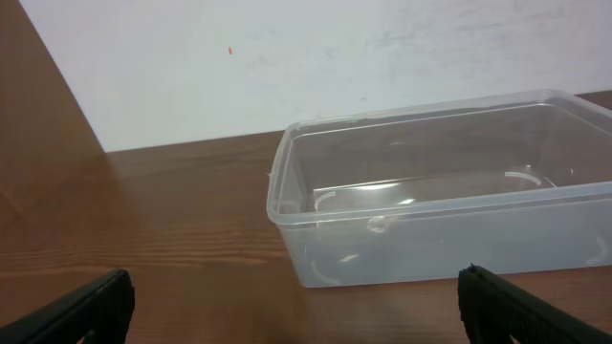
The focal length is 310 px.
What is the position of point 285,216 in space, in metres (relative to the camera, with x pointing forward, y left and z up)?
(0.239, 0.017, -0.034)

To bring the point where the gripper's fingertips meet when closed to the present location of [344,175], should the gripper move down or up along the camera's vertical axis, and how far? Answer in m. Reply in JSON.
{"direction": "up", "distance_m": 0.030}

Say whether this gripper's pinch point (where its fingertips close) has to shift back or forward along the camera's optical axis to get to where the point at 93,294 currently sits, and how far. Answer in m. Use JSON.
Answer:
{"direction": "back", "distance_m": 0.022}

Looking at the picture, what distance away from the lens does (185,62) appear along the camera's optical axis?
0.566 meters

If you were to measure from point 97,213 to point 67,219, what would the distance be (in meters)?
0.049

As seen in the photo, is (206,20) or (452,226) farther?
(206,20)

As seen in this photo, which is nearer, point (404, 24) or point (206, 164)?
point (404, 24)

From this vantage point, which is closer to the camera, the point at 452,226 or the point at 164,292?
the point at 452,226

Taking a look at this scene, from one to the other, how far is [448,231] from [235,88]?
1.545 feet

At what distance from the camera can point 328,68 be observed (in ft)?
1.810

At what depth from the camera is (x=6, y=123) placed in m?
0.508

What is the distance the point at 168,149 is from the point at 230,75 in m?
0.219

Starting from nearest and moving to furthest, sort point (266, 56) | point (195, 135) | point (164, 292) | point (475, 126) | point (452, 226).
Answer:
point (452, 226)
point (164, 292)
point (475, 126)
point (266, 56)
point (195, 135)

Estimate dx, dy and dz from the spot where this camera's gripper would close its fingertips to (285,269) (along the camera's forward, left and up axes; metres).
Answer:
(0.224, 0.022, -0.066)

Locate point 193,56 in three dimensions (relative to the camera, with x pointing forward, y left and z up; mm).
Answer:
(558, 207, 210)

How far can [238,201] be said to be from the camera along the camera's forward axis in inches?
17.44

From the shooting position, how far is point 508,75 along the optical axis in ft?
1.770

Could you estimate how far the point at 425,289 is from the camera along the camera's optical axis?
0.273 meters

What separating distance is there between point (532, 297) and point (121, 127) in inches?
29.15

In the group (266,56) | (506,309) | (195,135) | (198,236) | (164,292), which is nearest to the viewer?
(506,309)

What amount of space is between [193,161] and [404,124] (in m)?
0.393

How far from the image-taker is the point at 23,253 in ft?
1.384

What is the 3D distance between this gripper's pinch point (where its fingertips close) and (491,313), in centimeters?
5.0

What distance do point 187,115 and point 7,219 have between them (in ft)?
1.105

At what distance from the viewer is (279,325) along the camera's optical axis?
0.266 m

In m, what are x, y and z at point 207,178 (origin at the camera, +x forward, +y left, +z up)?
(0.519, 0.169, -0.009)

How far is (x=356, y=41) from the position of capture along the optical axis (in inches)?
20.69
